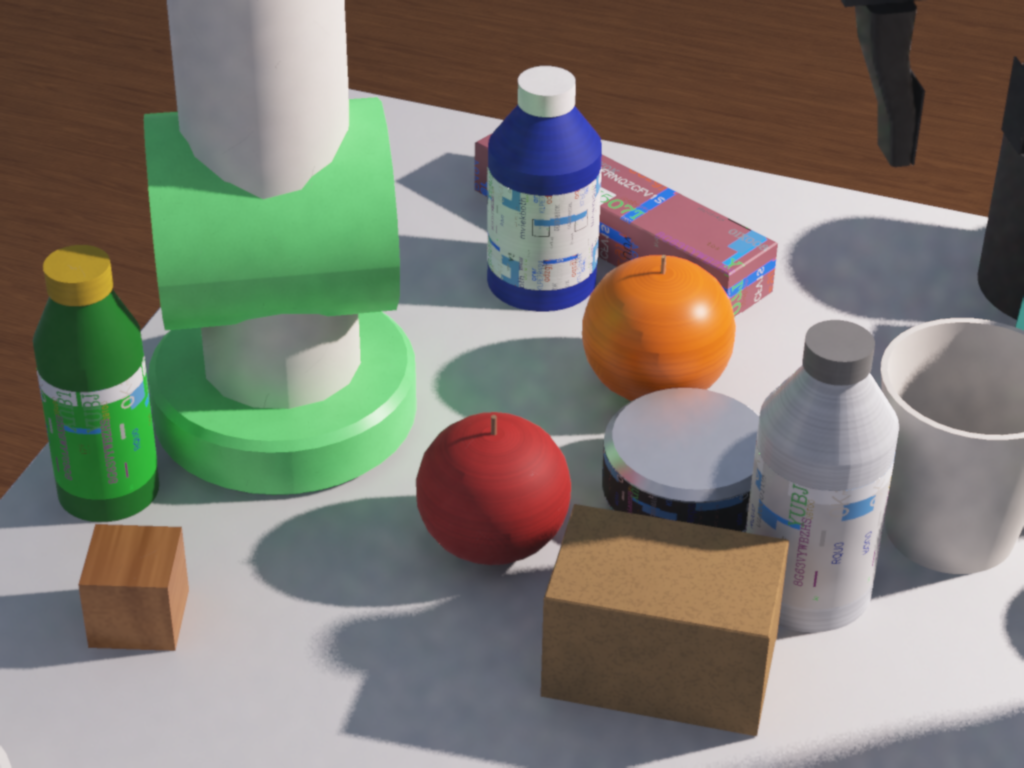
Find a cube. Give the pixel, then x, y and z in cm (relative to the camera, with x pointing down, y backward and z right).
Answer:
(134, 587), at (9.0, -93.5, -16.8)

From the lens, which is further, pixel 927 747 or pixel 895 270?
pixel 895 270

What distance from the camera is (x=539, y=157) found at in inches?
43.65

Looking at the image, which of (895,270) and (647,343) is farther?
(895,270)

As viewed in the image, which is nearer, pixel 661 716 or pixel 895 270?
pixel 661 716

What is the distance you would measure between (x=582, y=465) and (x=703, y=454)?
0.074 metres

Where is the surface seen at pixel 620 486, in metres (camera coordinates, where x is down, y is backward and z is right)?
(0.049, -1.016, 0.052)

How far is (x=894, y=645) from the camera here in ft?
3.176

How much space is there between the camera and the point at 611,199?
1.191 m

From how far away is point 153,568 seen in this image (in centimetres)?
94.4

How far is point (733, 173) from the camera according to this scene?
1277mm

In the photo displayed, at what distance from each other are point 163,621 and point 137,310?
58.36 inches

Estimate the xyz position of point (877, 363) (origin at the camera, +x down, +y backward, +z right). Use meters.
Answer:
(-0.011, -1.133, 0.197)

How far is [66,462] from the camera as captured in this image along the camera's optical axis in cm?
100.7

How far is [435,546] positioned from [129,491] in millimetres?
151

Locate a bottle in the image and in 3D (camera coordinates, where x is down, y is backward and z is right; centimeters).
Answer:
(94, 390), at (0.3, -97.6, -19.3)

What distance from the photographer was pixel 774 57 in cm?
286.0

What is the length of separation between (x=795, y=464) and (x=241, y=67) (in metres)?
0.299

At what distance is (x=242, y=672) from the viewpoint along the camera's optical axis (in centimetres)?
94.9
